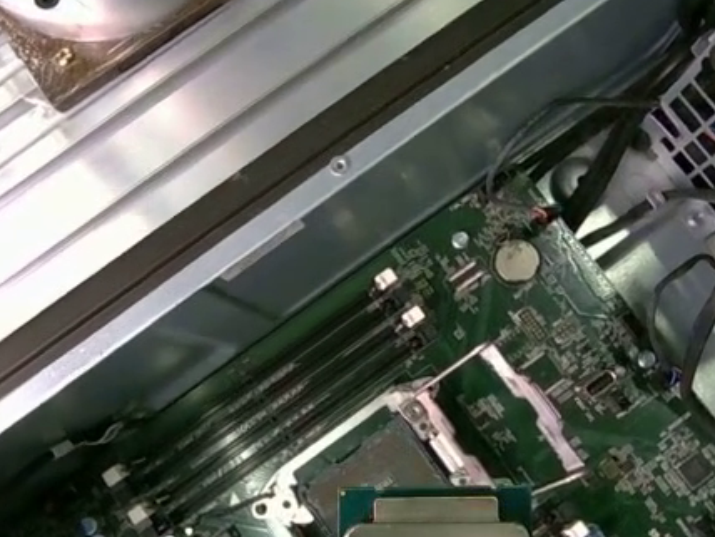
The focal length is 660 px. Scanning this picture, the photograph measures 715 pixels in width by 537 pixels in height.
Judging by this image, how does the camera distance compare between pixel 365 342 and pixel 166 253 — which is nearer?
pixel 166 253

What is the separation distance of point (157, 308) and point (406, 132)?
7.5 centimetres

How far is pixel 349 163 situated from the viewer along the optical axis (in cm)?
16.5

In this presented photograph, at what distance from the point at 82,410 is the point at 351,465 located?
0.115 metres

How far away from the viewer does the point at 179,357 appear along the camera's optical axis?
268 millimetres

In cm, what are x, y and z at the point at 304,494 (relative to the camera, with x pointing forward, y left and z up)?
(29.4, 2.4, -10.2)

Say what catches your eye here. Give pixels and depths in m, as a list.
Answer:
- cpu cover (530, 419): 0.293 m

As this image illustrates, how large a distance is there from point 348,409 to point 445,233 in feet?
0.306

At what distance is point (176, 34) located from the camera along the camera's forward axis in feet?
1.198

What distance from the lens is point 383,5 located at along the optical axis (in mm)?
358

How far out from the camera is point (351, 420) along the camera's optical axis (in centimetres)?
29.8

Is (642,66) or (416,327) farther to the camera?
(642,66)

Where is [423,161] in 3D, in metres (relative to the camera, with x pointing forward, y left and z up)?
(0.234, -0.023, 0.037)

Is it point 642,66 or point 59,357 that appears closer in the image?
point 59,357

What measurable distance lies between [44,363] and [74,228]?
0.688ft

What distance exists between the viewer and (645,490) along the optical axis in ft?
0.931

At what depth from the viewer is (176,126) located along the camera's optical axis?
0.358m

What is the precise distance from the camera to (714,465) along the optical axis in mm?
283
